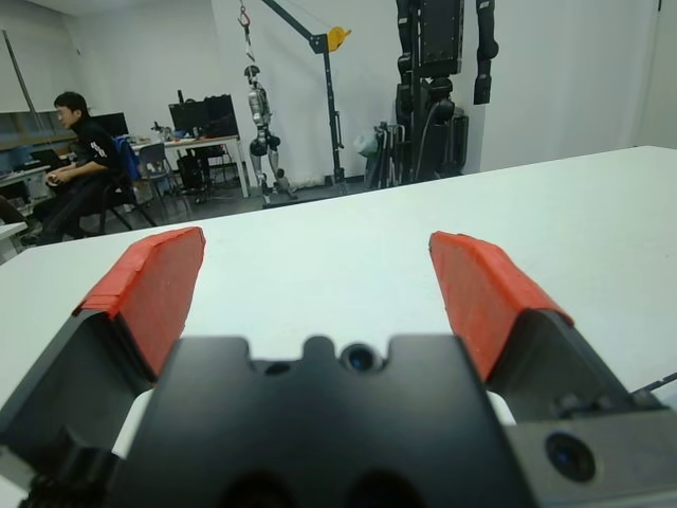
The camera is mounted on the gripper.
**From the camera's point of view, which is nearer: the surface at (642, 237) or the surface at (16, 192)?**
surface at (642, 237)

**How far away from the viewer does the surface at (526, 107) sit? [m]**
2.89

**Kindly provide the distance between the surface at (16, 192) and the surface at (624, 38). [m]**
5.21

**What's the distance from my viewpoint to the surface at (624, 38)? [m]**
2.55

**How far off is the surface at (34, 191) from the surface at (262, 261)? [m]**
3.17

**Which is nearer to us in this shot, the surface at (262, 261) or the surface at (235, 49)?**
surface at (262, 261)

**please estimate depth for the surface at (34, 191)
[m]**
2.57

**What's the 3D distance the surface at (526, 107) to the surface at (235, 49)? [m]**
2.81

